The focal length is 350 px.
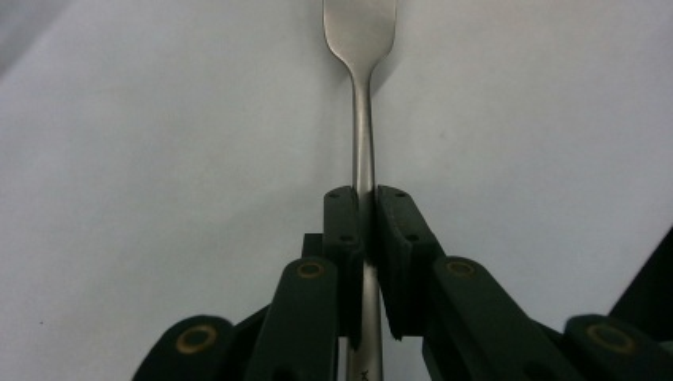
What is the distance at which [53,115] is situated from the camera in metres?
0.114

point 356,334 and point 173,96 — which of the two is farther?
point 173,96

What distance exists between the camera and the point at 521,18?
0.417 feet

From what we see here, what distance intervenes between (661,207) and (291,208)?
137 mm

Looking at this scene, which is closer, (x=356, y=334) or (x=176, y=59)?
(x=356, y=334)

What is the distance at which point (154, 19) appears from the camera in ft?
0.387

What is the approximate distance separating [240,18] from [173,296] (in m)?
0.098

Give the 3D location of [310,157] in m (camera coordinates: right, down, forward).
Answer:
(-0.009, -0.011, 0.120)

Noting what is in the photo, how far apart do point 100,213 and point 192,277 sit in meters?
0.037

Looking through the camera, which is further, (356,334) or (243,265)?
(243,265)

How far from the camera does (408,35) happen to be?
124mm

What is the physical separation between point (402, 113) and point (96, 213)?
11.0cm

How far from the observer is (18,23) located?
115 mm

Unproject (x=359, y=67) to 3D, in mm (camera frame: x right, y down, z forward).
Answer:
(6, -35, 97)

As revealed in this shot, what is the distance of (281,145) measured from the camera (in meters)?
0.119

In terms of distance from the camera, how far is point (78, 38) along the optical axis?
11.6 centimetres

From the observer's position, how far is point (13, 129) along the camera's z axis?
0.113 metres
